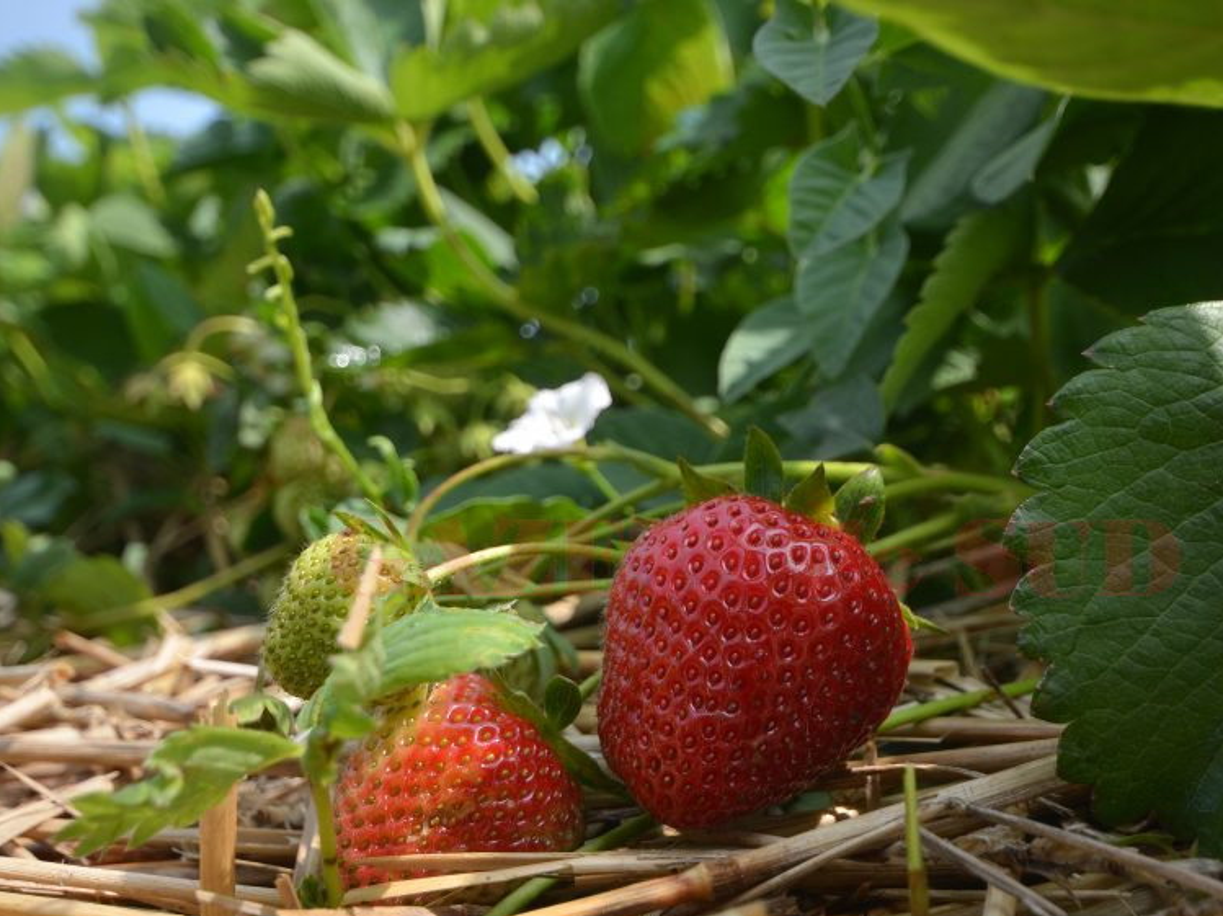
Question: In three-dimensional space, how far apart are the small red strawberry at pixel (745,658) and the strawberry calyx at pixel (796,497)? [inches] Leave out the unit.
Answer: 0.9

Question: How long is the strawberry stem at pixel (302,343), measured along its longest visible side? [inches] Leave out the unit.
Answer: 1.8

Question: Between the strawberry stem at pixel (302,343) and the curved green stem at pixel (536,311), how far is it? [inches] Leave out the unit.
Answer: 3.9

Question: Of the small red strawberry at pixel (745,658) and the strawberry stem at pixel (302,343), which is a longer way from the camera?
Answer: strawberry stem

Question: I'm curious how wide the small red strawberry at pixel (745,658) is. [inches] Leave out the unit.
Answer: 1.5

Question: What depth would a depth sensor at the camera report for the curved green stem at pixel (536,311)? [inches] Leave out the unit.
Answer: 13.8

